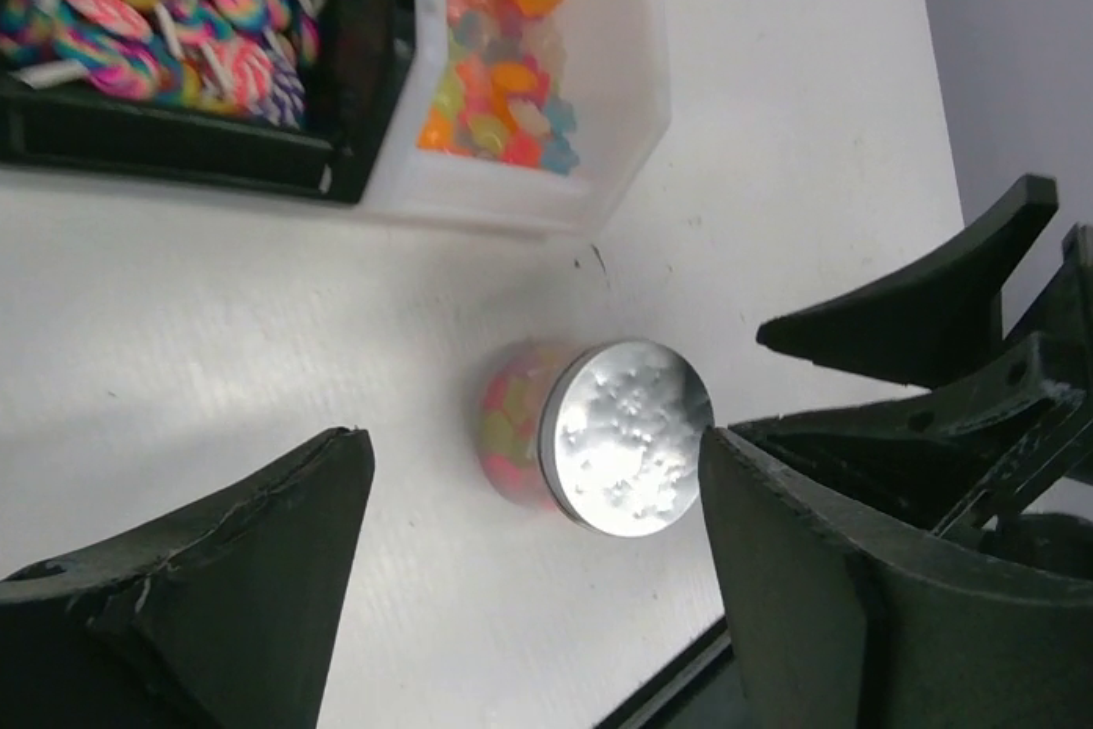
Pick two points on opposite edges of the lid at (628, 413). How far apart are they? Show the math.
Physical size ≈ 8.1 cm
Edges: (604, 531), (644, 341)
Apparent size = √((644 - 604)² + (531 - 341)²) = 194 px
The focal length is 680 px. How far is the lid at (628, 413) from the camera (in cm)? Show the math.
Depth = focal length × physical size / apparent size = 680 × 8.1 / 194 = 28.4 cm
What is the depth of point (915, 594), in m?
0.062
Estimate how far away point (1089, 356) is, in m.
0.190
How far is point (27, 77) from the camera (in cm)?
18.5
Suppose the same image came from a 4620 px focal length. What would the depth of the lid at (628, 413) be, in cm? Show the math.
Depth = focal length × physical size / apparent size = 4620 × 8.1 / 194 = 192.9 cm
